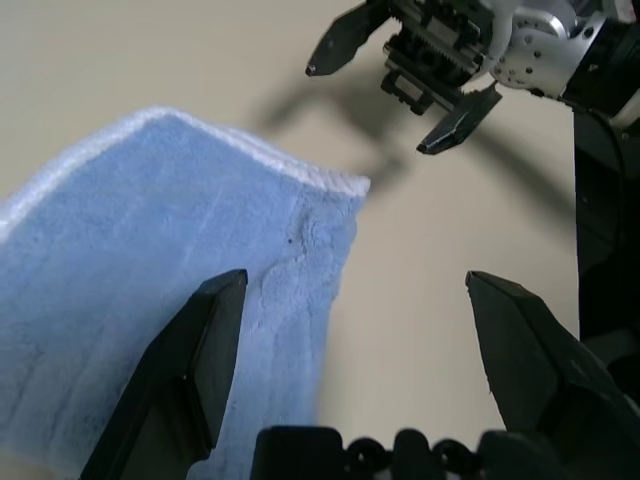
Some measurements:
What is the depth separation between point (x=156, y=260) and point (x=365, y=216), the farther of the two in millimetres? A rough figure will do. 88 mm
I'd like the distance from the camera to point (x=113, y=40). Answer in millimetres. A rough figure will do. 240 mm
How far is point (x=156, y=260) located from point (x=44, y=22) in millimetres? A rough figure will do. 173 mm
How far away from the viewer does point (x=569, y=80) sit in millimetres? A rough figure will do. 274 mm
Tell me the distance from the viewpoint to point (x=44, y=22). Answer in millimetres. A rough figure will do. 227 mm
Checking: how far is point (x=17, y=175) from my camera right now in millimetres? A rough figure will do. 177 mm
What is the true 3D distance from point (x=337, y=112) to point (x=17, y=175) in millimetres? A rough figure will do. 201 mm
